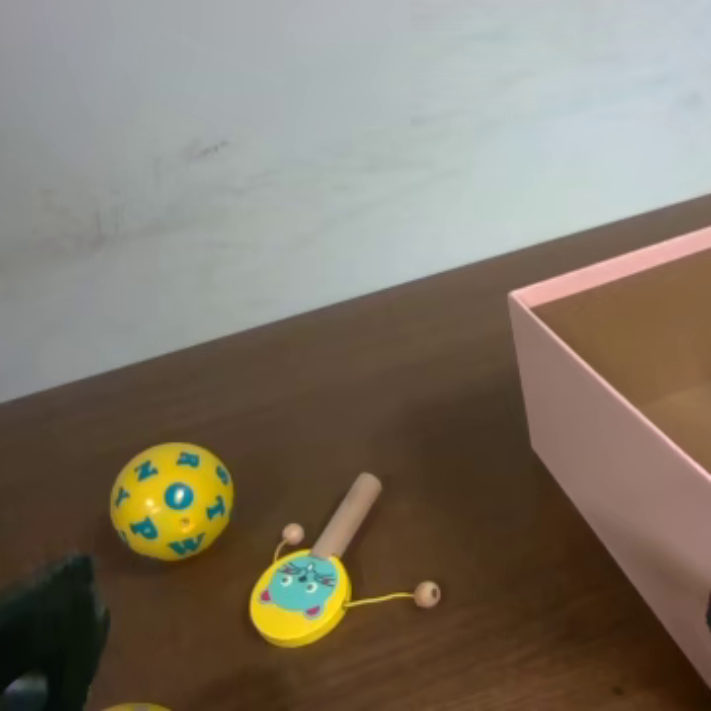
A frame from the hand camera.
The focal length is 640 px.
A mislabeled point sits on the one-eyed yellow ball at <170, 504> although it was supposed to mark the wooden handle at <346, 520>. Is the mistake an offset to the right or left?
=> left
If the two objects switched spots, which would shift left in the camera's view, the wooden handle at <346, 520> or the one-eyed yellow ball at <170, 504>?
=> the wooden handle
